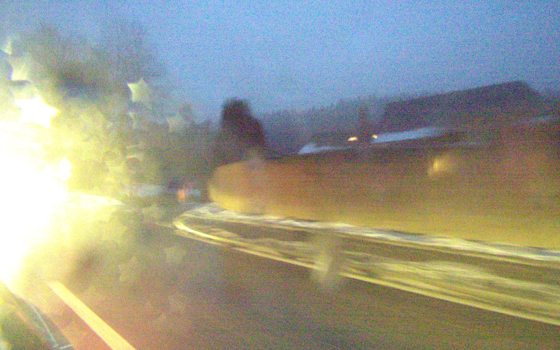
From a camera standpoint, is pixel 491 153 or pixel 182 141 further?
pixel 182 141

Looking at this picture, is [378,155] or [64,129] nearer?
[378,155]

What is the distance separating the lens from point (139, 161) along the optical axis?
86.9 feet

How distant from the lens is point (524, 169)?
507cm

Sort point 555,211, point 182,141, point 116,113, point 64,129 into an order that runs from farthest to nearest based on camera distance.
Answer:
1. point 182,141
2. point 116,113
3. point 64,129
4. point 555,211

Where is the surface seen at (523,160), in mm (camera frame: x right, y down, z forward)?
(4120, -236, 5054)

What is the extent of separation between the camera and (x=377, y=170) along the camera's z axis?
6.80 m

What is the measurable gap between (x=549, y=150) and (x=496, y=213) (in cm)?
127

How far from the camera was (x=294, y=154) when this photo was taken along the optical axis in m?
8.33

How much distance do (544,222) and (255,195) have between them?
6.87 m

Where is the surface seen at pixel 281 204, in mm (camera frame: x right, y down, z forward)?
(36, 840, 8786)

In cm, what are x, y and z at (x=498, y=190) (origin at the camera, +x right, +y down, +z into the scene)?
(389, 27, 532)

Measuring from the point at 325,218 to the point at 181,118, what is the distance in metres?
70.5

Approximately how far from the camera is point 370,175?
272 inches

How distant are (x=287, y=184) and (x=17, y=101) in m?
32.2

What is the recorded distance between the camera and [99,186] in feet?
85.4

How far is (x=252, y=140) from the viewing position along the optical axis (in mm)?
19332

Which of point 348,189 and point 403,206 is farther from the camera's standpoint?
point 348,189

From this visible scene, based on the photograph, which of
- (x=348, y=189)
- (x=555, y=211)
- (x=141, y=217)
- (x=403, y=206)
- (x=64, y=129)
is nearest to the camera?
(x=555, y=211)

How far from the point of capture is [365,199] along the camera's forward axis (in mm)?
7015

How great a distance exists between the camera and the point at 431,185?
19.9 ft

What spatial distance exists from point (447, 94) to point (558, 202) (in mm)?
2697

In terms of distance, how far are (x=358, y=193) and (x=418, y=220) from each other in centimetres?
144
